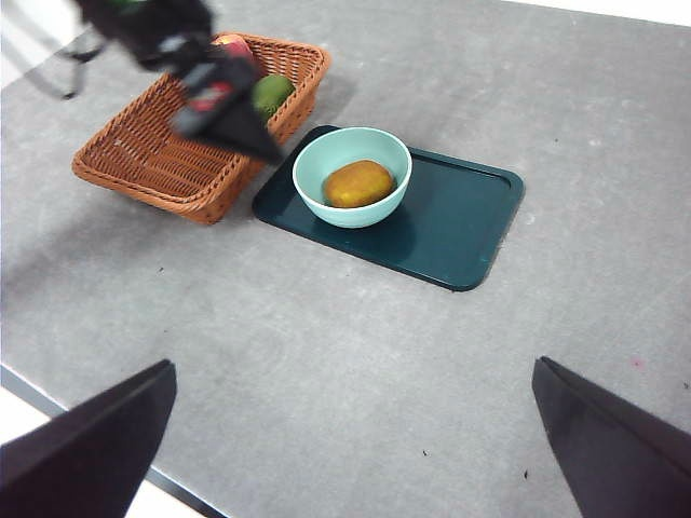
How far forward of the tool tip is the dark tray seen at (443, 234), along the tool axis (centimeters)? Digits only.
36.3
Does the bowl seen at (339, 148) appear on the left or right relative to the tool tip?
left
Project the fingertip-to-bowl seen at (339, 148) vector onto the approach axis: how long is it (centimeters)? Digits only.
42.8
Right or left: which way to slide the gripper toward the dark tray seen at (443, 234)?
right
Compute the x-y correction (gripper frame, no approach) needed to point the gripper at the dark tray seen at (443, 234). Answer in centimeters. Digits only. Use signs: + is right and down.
9.0, 8.5
